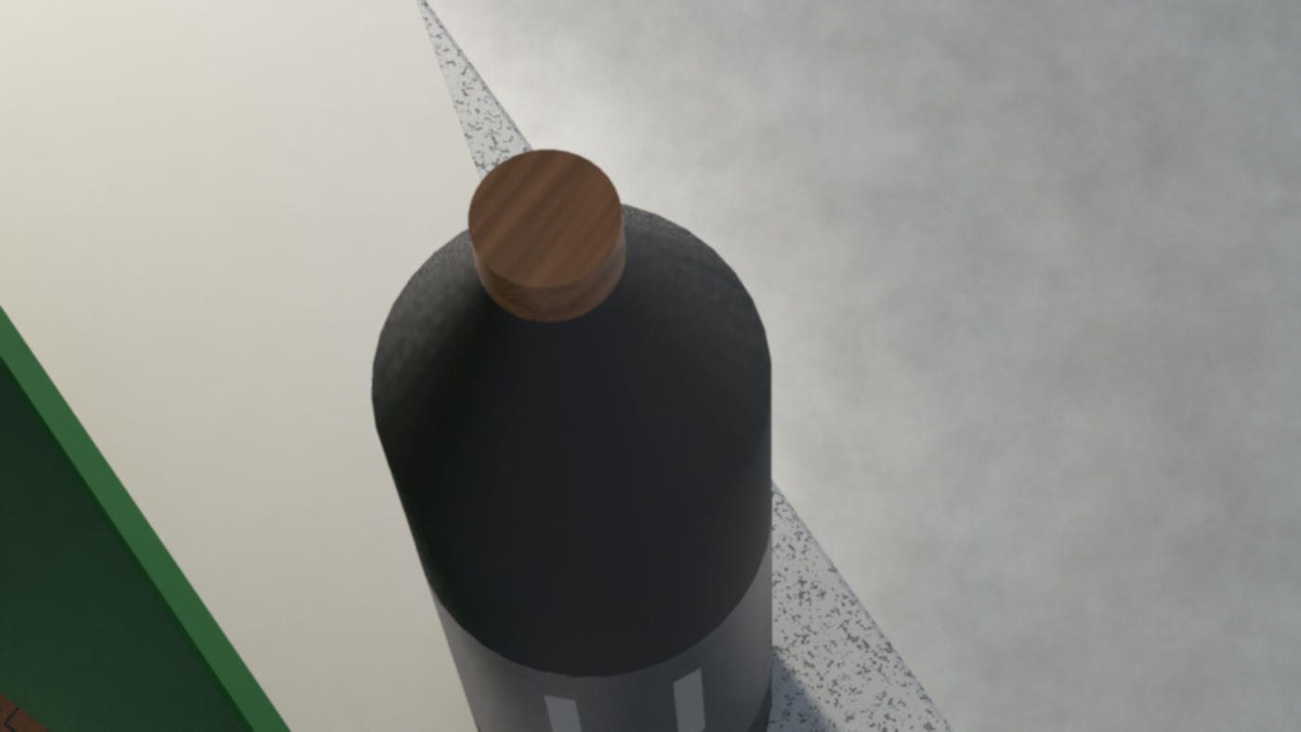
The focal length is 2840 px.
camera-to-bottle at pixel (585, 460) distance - 58.5 centimeters.
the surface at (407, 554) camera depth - 85.4 centimeters.
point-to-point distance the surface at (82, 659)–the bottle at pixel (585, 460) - 30.7 centimeters.
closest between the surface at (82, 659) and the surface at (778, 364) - The surface at (82, 659).
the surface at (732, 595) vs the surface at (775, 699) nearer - The surface at (732, 595).
